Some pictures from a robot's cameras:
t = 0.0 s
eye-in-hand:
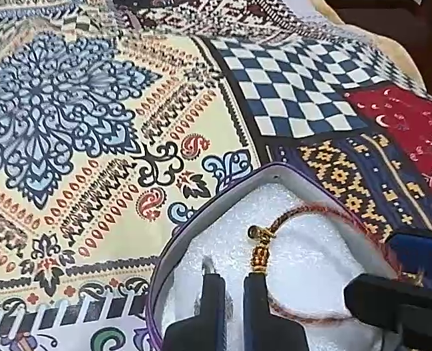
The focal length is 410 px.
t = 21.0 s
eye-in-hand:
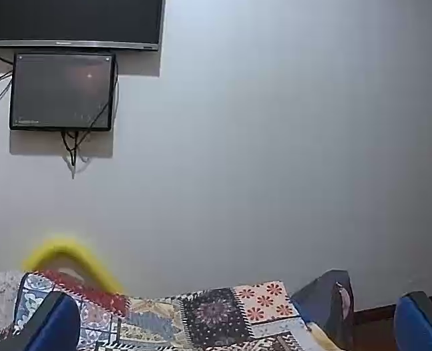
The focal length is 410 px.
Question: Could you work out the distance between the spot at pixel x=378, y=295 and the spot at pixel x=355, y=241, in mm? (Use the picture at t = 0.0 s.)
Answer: Best guess: 56mm.

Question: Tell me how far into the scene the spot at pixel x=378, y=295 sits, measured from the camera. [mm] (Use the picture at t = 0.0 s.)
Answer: Its depth is about 113mm.

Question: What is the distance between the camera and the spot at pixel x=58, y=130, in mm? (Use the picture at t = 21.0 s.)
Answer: Around 1456mm.

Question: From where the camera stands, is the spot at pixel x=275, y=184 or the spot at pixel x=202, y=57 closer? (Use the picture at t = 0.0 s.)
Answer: Closer: the spot at pixel x=275, y=184

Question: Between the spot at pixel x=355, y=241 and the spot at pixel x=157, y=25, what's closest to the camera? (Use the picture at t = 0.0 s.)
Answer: The spot at pixel x=355, y=241, it seems.

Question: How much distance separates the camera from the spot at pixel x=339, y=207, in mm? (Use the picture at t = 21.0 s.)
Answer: I'd say 1856mm.

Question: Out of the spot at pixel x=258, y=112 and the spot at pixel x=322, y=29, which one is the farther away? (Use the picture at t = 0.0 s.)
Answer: That would be the spot at pixel x=322, y=29.

